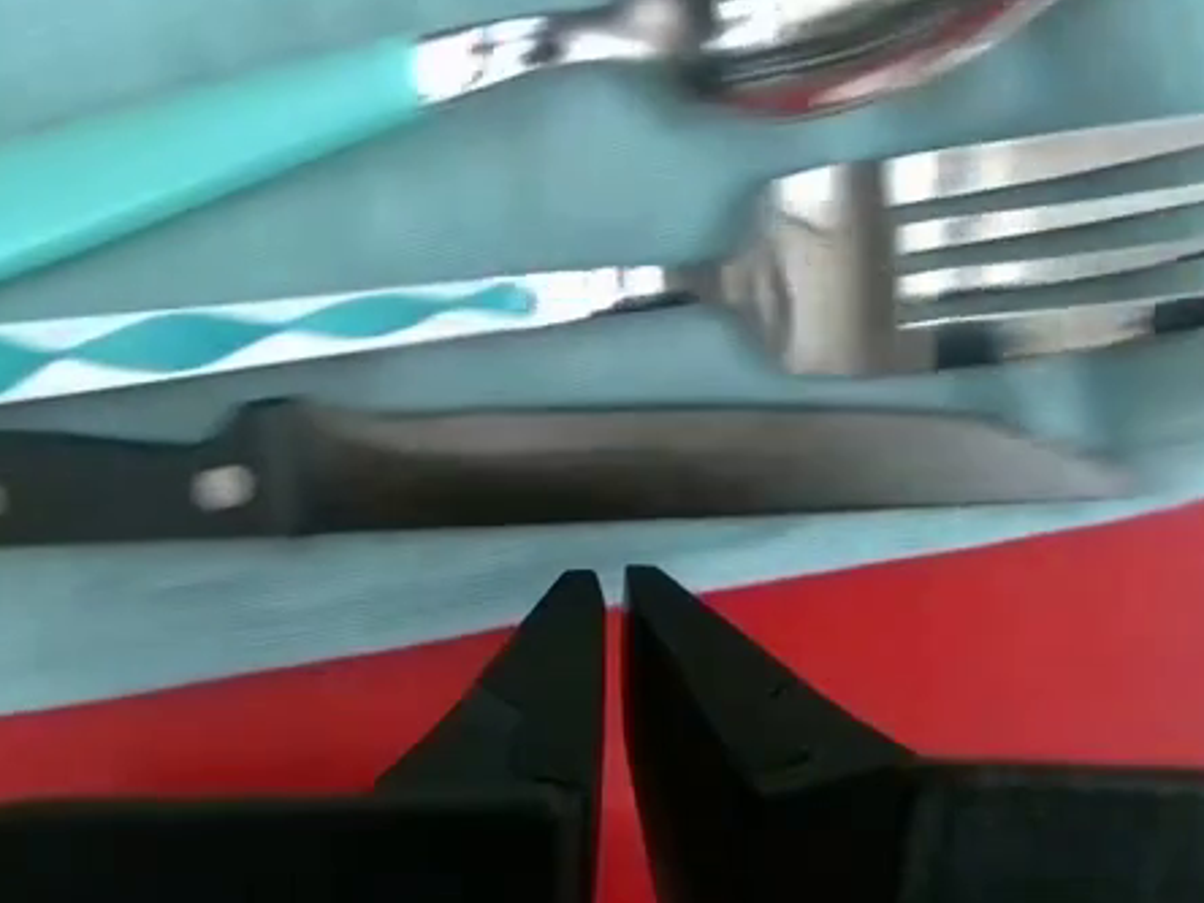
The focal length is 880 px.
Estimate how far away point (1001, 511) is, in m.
0.120
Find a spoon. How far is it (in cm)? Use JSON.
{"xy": [790, 39], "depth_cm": 11.7}
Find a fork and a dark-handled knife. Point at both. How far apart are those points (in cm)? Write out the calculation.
Fork: at (839, 286), depth ≈ 11.9 cm
Dark-handled knife: at (307, 467), depth ≈ 13.0 cm
Offset across the image ≈ 7.9 cm
Depth offset = 13.0 − 11.9 = 1.1 cm
Total distance = √(offset across the image² + depth offset²) = √(7.9² + 1.1²) = 8.0 cm
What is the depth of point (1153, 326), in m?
0.115
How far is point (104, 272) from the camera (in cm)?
13.7
